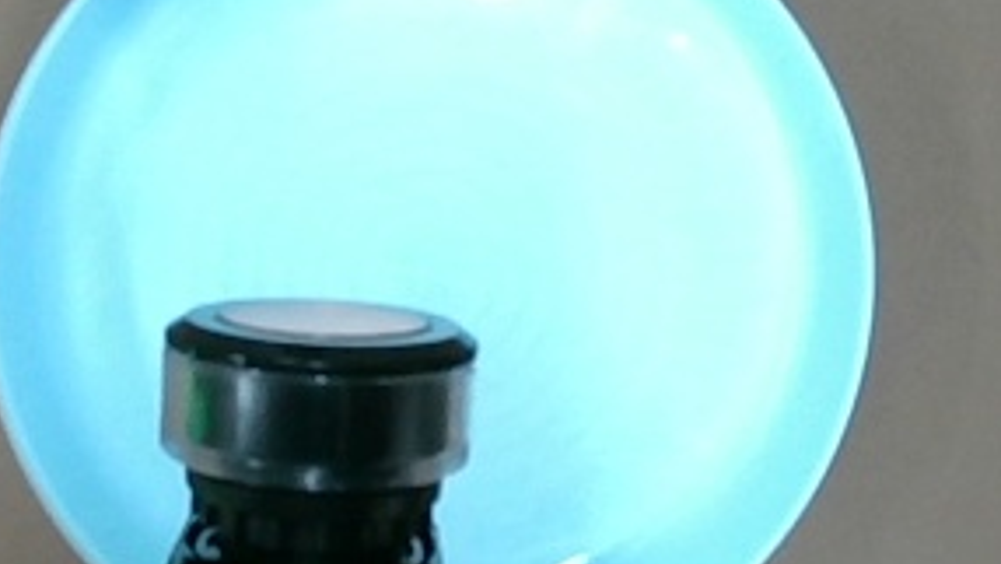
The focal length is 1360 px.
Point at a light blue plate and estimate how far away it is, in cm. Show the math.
Location: (442, 71)
Endpoints: (2, 136), (864, 354)
Apparent span = √((864 − 2)² + (354 − 136)²) = 889 px
Actual span ≈ 18.3 cm
Distance = focal length × actual span ÷ apparent span = 1360 × 18.3 ÷ 889 = 28.0 cm
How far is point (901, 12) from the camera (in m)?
0.291
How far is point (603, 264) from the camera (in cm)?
29.4
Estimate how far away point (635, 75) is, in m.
0.287
